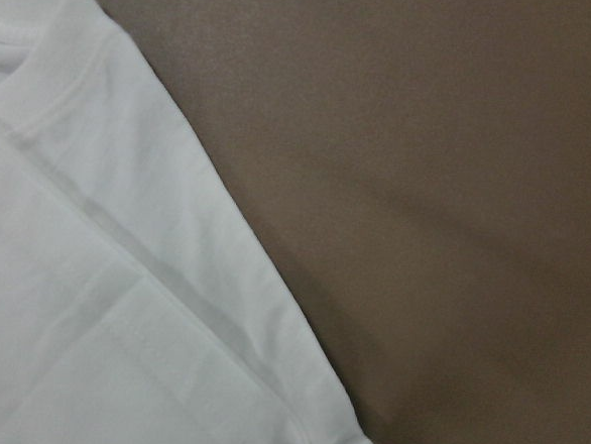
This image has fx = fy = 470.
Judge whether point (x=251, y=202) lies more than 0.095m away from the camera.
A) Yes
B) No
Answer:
A) Yes
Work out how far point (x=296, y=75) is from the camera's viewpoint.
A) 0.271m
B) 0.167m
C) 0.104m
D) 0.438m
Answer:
B) 0.167m
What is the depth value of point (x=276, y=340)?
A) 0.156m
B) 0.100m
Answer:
A) 0.156m
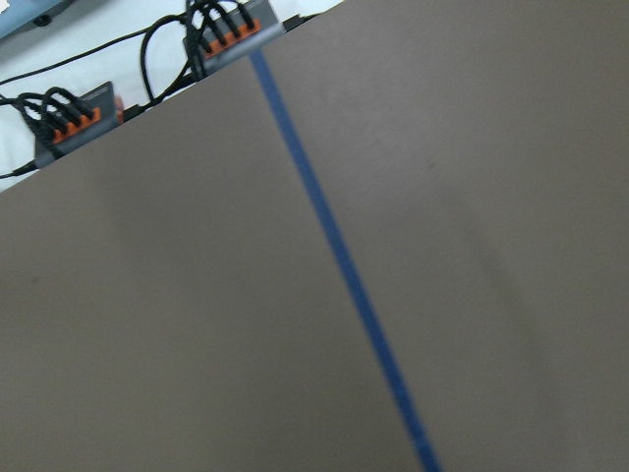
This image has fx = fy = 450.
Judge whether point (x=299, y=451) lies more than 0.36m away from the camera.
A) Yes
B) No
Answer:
B) No
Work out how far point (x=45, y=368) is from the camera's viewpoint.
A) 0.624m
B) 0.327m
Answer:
B) 0.327m
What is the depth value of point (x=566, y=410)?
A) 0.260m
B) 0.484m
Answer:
A) 0.260m
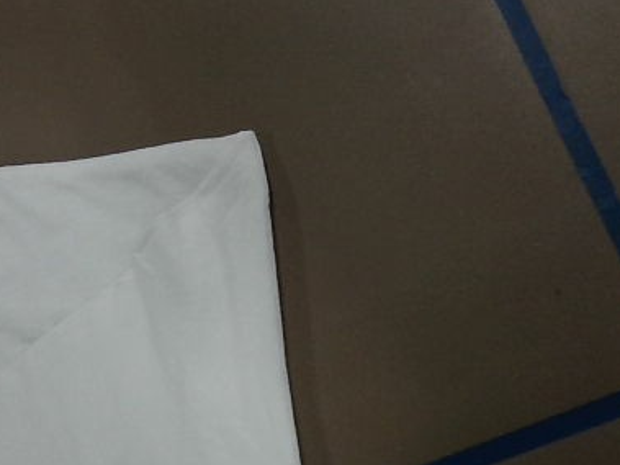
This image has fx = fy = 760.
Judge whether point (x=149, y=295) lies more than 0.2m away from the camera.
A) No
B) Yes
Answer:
B) Yes
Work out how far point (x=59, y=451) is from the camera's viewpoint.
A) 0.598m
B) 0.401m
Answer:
B) 0.401m
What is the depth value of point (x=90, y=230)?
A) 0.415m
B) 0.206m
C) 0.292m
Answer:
A) 0.415m
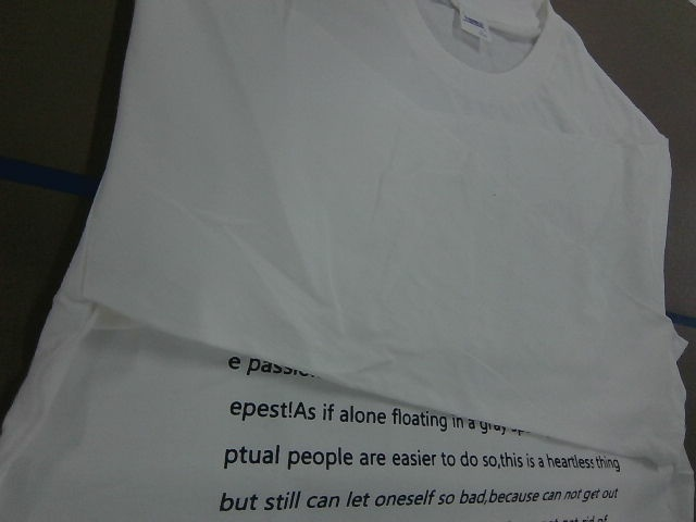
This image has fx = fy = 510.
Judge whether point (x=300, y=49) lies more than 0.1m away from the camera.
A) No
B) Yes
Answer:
B) Yes
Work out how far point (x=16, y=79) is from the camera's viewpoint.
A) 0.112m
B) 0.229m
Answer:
B) 0.229m
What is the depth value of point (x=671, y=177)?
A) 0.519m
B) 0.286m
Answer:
A) 0.519m
